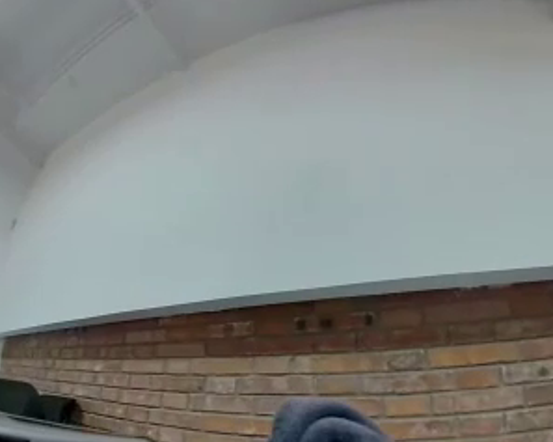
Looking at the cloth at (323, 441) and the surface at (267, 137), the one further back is the surface at (267, 137).
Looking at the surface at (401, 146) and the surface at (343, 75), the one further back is the surface at (343, 75).
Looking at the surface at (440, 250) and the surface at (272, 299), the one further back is the surface at (272, 299).
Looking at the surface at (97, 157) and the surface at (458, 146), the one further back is the surface at (97, 157).
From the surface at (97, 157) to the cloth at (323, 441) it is 208 cm.
